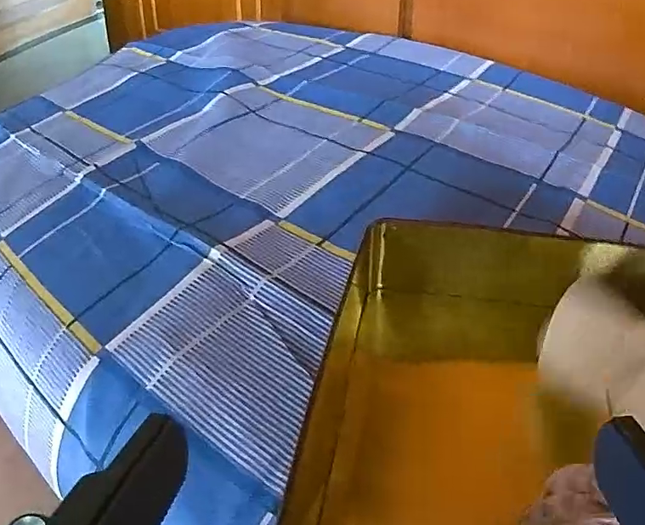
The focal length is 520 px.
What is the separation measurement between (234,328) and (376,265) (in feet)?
0.286

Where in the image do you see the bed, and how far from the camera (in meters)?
(241, 151), 0.436 meters

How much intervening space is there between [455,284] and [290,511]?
0.561 feet

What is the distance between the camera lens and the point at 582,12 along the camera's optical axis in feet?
1.616

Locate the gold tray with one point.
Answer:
(343, 441)

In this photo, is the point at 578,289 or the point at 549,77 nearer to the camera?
the point at 578,289

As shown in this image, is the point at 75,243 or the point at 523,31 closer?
the point at 75,243

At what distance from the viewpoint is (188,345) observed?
11.04 inches

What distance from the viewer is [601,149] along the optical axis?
0.428 meters

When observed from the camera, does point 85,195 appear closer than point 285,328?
No

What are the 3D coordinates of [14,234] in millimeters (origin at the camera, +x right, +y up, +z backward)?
(-251, 23, -369)

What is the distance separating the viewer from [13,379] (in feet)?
0.978

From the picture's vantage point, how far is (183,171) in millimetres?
416

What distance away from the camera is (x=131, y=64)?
2.055 ft

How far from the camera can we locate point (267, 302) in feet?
0.997

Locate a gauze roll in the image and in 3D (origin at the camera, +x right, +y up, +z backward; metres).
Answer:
(615, 347), at (0.135, -0.040, -0.214)

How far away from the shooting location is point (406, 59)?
59.3 cm

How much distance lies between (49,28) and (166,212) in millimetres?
3373

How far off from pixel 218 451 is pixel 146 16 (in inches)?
67.37

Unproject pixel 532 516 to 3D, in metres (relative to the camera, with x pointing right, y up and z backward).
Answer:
(0.078, -0.098, -0.171)
